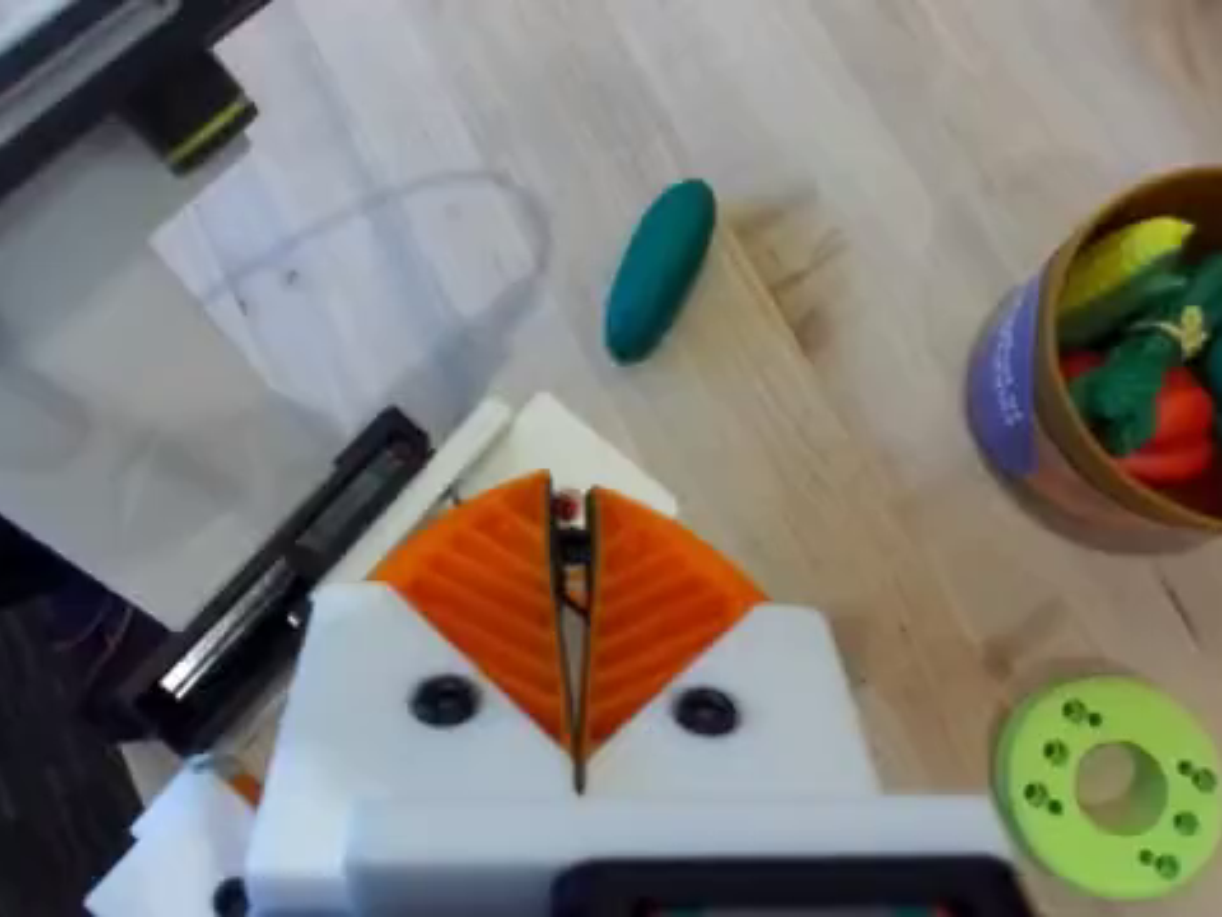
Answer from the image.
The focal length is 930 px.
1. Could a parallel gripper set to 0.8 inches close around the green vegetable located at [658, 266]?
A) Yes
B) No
B) No
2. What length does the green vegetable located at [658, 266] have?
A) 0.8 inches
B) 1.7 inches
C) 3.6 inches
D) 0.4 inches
C) 3.6 inches
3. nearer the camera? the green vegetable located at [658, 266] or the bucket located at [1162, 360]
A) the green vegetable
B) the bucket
B) the bucket
